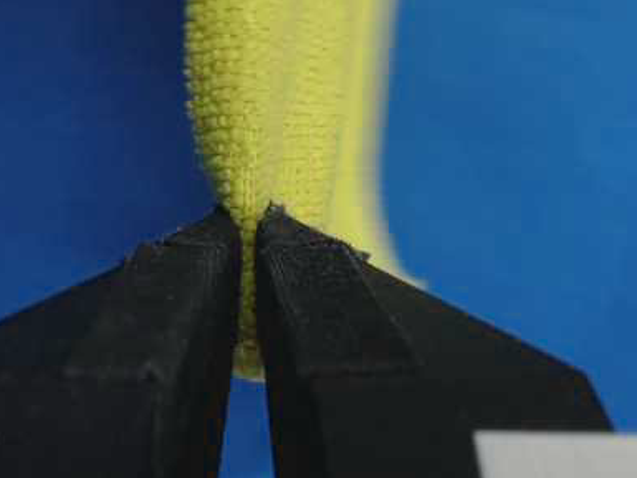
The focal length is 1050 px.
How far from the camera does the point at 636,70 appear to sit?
0.826 ft

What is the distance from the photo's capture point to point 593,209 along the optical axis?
0.254 metres

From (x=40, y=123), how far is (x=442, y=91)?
94 millimetres

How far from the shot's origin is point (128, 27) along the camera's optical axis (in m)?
0.243

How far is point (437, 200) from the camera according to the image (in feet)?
0.808

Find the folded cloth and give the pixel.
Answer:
[283, 60]

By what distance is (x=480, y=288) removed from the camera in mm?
247

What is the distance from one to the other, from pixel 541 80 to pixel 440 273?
0.169 ft

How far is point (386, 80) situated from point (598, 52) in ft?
0.166

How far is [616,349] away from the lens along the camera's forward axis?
0.815 feet

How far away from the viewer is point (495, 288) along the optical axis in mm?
247

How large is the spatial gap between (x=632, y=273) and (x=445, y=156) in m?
0.052

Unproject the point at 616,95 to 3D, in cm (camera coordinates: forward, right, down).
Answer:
(25.3, 7.0, -3.4)

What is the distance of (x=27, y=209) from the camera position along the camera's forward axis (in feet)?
0.789

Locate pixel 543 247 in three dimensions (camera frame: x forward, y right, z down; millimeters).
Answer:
(251, 52, 2)
